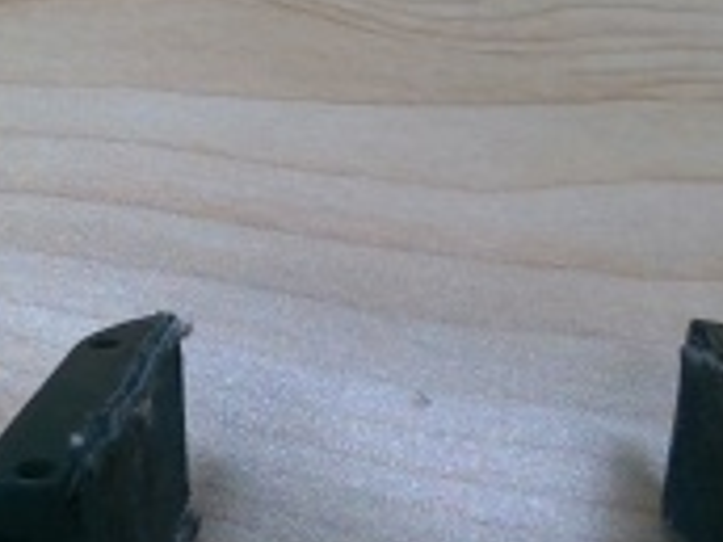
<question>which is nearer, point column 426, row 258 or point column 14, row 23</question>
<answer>point column 426, row 258</answer>
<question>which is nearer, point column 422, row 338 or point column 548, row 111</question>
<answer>point column 422, row 338</answer>
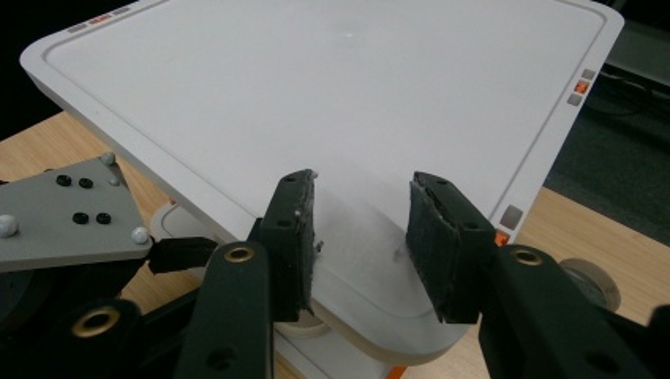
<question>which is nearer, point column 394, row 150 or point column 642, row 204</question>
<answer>point column 394, row 150</answer>
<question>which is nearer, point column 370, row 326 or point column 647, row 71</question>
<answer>point column 370, row 326</answer>
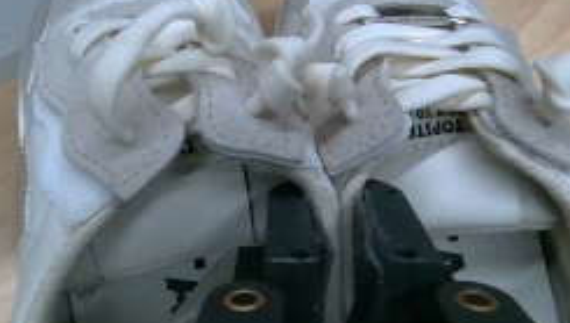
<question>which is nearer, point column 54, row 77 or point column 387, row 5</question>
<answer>point column 54, row 77</answer>
